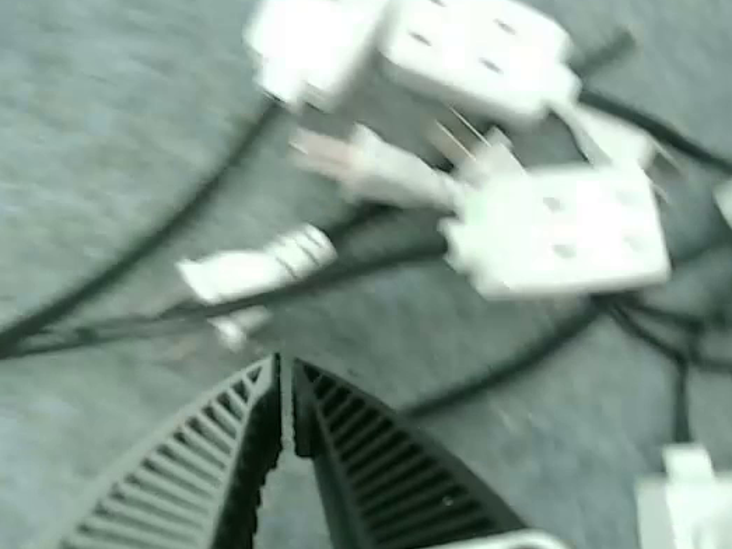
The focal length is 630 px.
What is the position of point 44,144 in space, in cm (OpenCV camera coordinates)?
(-9.0, -3.6, 17.6)

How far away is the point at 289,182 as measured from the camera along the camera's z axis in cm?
18.7

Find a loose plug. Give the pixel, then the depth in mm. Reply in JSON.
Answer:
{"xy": [248, 272], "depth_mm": 165}

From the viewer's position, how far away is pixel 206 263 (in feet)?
0.537

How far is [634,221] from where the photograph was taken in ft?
0.553

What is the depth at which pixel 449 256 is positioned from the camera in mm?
167

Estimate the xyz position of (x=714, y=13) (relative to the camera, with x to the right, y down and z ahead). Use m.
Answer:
(0.131, -0.098, 0.242)

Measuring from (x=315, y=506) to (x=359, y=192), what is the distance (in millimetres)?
85

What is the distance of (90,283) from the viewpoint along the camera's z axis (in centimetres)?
16.3

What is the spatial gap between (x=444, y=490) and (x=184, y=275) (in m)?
0.110

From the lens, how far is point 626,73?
8.86 inches

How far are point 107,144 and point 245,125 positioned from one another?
4.0cm

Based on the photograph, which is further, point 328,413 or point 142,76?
point 142,76

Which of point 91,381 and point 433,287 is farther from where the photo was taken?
point 433,287

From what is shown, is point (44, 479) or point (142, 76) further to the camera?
point (142, 76)

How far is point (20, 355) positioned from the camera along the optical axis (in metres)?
0.159

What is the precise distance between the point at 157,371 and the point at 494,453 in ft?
0.309

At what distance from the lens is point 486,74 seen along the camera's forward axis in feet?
0.610
